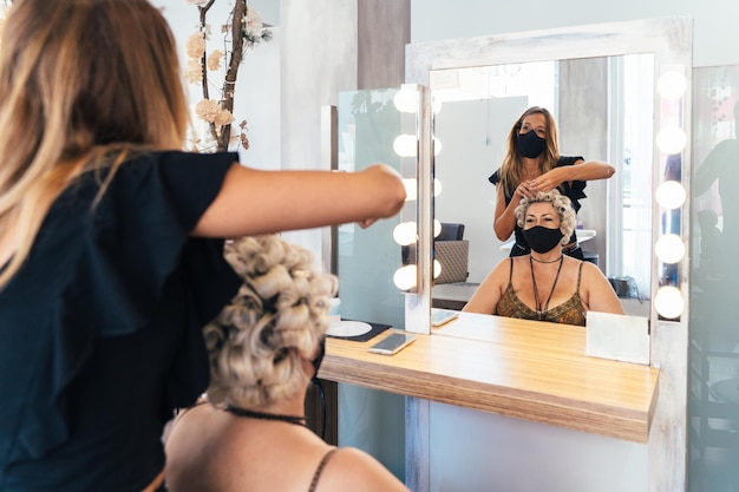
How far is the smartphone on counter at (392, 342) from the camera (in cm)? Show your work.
Edge pixels: (368, 350), (415, 338)
Physical size ≈ 12.5 cm
Size in the image = √((415 − 368)² + (350 − 338)²) = 49 px
Focal length ≈ 620 px
Depth = focal length × physical size / size in the image = 620 × 12.5 / 49 = 158.2 cm
